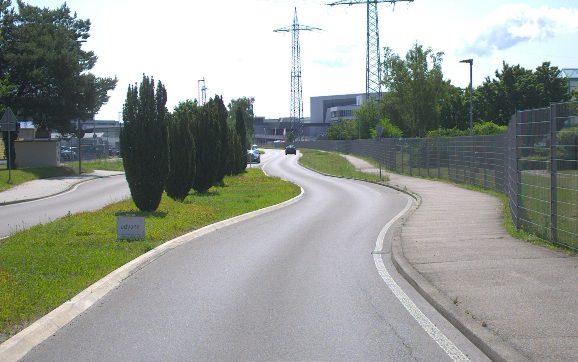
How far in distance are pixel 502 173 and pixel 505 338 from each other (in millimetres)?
28194

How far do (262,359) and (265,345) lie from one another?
563mm

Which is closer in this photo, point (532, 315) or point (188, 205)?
point (532, 315)

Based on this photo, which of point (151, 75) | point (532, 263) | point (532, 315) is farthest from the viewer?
point (151, 75)

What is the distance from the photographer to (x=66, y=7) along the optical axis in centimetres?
6596

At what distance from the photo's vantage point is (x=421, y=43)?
72.9m

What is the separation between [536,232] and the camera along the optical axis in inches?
655

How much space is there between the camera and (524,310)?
30.8 ft

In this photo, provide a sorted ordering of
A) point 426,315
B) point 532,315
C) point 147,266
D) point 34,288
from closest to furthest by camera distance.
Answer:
point 532,315
point 426,315
point 34,288
point 147,266

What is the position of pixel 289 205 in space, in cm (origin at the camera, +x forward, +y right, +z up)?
(3009, 7, -82)

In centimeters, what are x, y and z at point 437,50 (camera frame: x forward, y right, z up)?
(7556, 1100, 920)

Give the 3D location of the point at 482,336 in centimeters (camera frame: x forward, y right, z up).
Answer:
(835, 158, -128)

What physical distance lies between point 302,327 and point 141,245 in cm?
811

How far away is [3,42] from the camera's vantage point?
6184cm

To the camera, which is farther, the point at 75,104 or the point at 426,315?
the point at 75,104

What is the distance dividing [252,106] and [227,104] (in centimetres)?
2127

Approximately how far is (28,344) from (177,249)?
8.90 metres

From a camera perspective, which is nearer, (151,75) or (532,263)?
(532,263)

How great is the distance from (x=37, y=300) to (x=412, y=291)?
411 centimetres

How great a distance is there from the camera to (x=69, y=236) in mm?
17745

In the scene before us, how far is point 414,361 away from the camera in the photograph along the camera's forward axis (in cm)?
766

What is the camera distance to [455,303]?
998cm

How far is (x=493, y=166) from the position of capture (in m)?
37.4
